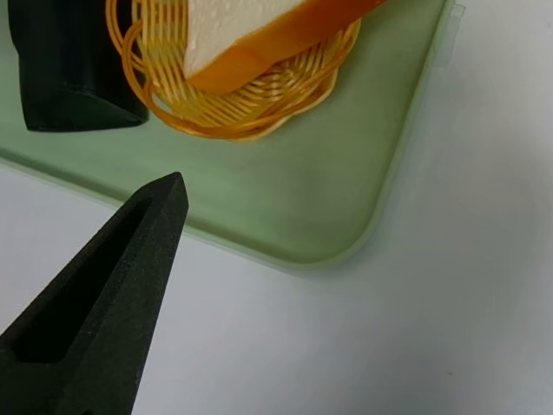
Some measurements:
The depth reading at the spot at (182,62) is 258 mm.
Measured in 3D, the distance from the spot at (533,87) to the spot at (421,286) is 100 mm.
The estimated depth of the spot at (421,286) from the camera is 237 mm.
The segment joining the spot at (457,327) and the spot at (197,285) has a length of 124 mm.
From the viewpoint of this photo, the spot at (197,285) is 276 mm away.
